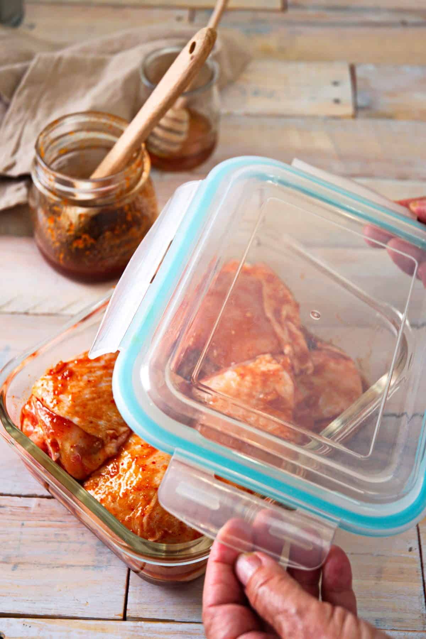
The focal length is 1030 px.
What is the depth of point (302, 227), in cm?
62.7
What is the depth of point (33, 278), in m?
0.764
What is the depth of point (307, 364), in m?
0.589
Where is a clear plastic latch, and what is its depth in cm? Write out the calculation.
Pixel: (141, 272)
Endpoints: (94, 358), (191, 181)
Span in pixels = √((191 − 94)² + (358 − 181)²) = 202 px
Actual span ≈ 11.0 cm
Distance from the camera = focal length × actual span / span in pixels = 1030 × 11.0 / 202 = 56.1 cm
